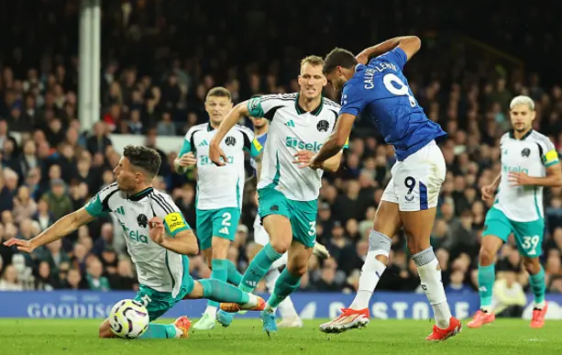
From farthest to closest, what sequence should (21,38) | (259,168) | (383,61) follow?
(21,38) → (259,168) → (383,61)

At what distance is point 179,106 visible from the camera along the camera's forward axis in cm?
4169

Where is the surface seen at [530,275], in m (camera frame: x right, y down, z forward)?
(3.17, 1.25, 27.16)

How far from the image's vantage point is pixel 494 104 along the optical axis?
4773 centimetres

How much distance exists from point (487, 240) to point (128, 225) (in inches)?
359

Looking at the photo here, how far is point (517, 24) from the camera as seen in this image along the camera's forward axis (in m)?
57.2

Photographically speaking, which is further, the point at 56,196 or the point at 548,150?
the point at 56,196

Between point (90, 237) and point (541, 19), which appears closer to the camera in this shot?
point (90, 237)

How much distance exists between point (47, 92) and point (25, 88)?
41 cm

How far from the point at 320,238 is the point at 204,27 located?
40.9 feet

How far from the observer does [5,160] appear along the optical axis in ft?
115

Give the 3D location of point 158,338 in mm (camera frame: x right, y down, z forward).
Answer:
(-1020, 1332, 17716)

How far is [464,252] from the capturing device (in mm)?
37096

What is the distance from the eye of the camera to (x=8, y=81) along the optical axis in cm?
3915

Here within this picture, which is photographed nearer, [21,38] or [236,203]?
[236,203]

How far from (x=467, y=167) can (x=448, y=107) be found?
548 cm

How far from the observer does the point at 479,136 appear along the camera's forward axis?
45068 mm

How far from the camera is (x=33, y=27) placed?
43.4m

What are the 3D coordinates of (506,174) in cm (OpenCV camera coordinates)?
(282, -3, 2671)

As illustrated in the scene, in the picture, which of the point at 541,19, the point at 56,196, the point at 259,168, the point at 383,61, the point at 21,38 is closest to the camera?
the point at 383,61

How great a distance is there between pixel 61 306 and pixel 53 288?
884 mm

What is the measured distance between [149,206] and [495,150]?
86.6 ft

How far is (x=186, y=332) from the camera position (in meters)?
18.4
